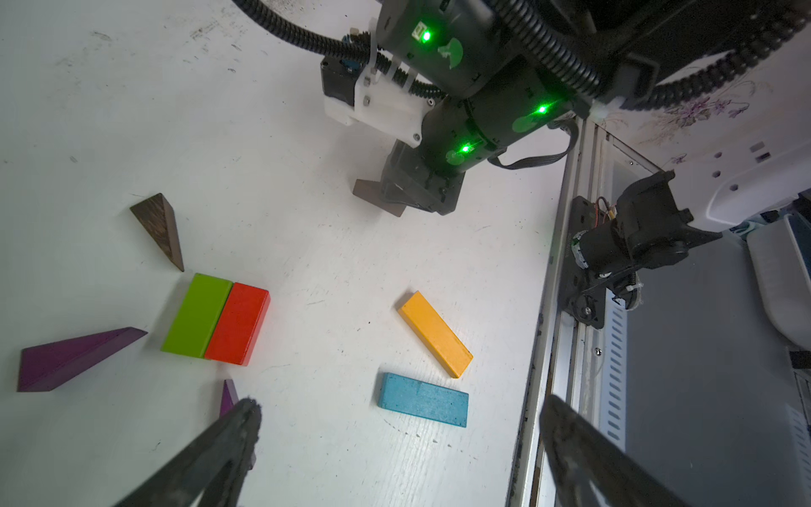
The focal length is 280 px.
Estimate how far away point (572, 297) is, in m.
0.39
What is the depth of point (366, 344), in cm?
29.0
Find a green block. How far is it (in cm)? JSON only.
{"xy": [197, 314], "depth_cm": 22.9}
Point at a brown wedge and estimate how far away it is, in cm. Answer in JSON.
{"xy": [161, 227], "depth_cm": 24.8}
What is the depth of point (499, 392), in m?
0.32
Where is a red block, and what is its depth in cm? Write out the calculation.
Position in the image: (239, 324)
Edges: (219, 318), (258, 332)
Apparent span = sqrt((258 - 219)**2 + (332 - 318)**2) = 41 px
Physical span ~ 3.3 cm
Depth = focal length * physical span / apparent span = 280 * 3.3 / 41 = 22.5 cm
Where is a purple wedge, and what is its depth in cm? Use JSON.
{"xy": [72, 357], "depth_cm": 19.7}
